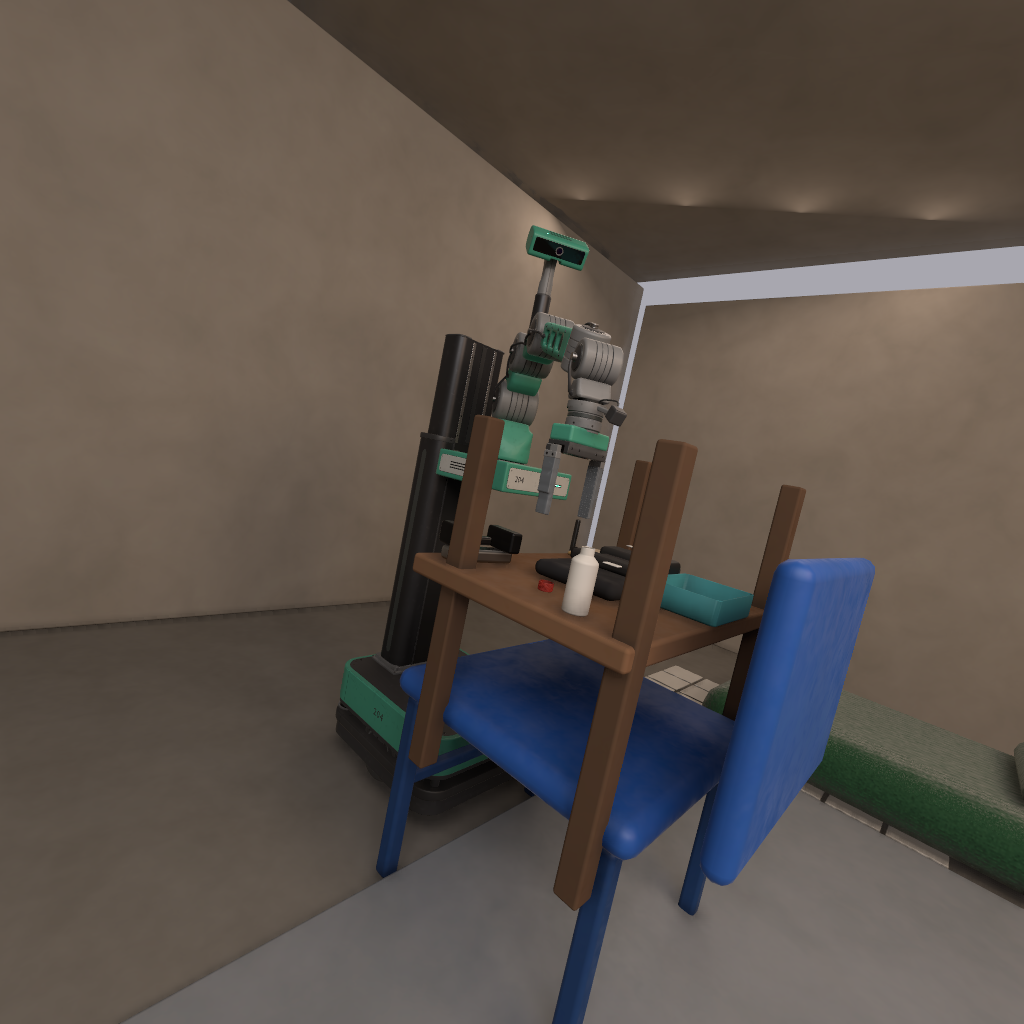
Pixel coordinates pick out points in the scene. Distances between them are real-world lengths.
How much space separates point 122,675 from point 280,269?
67.97 inches

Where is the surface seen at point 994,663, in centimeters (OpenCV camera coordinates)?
(247.0, 77.6, 260.6)

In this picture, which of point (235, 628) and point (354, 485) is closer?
point (235, 628)

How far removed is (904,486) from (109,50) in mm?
4034

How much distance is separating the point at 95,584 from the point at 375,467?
4.272 feet

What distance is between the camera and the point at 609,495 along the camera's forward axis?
13.754 feet

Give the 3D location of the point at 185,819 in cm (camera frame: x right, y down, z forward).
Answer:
(-76.9, 72.4, 119.9)

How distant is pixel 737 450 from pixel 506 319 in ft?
5.937

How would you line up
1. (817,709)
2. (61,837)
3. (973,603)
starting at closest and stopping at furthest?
1. (817,709)
2. (61,837)
3. (973,603)

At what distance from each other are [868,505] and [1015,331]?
3.575 ft

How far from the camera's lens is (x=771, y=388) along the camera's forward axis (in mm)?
3405

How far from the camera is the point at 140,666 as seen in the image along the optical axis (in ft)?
5.928

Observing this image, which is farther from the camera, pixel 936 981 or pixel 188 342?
pixel 188 342

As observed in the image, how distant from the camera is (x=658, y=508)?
27.38 inches

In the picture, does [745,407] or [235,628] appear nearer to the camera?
[235,628]

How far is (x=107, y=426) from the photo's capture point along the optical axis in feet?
6.321

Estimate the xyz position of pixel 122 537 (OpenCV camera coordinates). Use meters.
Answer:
(-1.558, 0.102, 2.036)

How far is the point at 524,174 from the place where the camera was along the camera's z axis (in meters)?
3.032

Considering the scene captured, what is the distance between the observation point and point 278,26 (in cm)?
204.0

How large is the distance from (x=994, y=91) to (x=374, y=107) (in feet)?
8.160

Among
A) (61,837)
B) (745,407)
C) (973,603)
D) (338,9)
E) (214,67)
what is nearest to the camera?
(61,837)

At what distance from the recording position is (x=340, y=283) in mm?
2439

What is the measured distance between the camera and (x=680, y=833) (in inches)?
58.05
